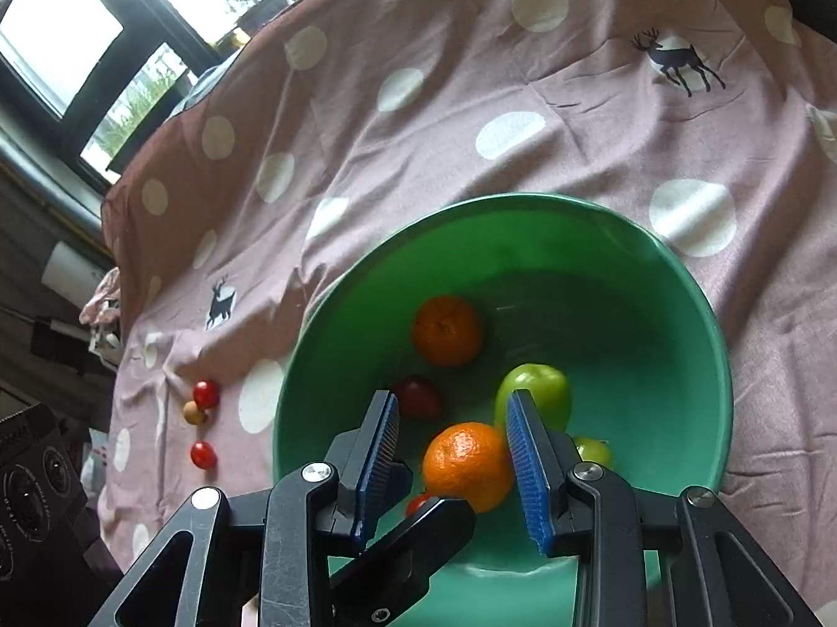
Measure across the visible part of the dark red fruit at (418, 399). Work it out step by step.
Physical size ≈ 2.8 cm
Endpoints: (410, 376), (427, 420)
Size in the image = √((427 − 410)² + (420 − 376)²) = 47 px
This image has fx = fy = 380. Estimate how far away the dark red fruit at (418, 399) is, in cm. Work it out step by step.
Distance from the camera = focal length × physical size ÷ size in the image = 380 × 2.8 ÷ 47 = 22.6 cm
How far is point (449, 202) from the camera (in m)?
0.29
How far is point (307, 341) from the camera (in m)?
0.20
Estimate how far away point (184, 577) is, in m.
0.05
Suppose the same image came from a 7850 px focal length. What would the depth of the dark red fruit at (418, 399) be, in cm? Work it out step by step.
Distance from the camera = focal length × physical size ÷ size in the image = 7850 × 2.8 ÷ 47 = 467.7 cm
